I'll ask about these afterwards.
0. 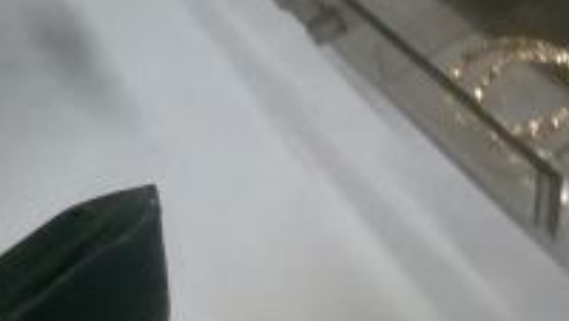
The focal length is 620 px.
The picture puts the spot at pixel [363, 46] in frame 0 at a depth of 202 millimetres.
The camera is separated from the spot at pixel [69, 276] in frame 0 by 66 millimetres.
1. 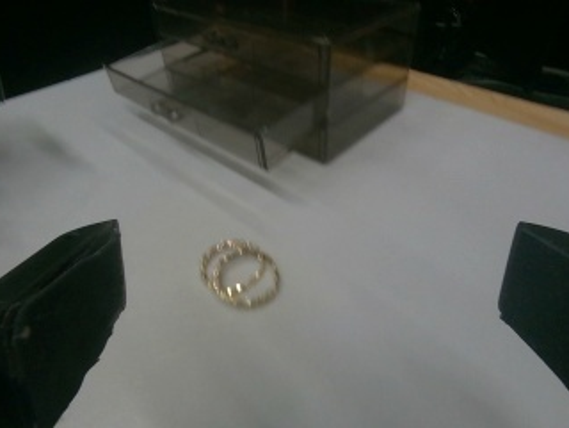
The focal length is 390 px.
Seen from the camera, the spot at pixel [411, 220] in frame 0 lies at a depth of 207 millimetres.
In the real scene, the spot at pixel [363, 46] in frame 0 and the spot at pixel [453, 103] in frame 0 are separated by 50 millimetres, point to point.
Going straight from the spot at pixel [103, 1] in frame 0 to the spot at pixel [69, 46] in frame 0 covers 34 millimetres.
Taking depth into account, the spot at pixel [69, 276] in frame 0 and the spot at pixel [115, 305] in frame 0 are 10 millimetres apart.
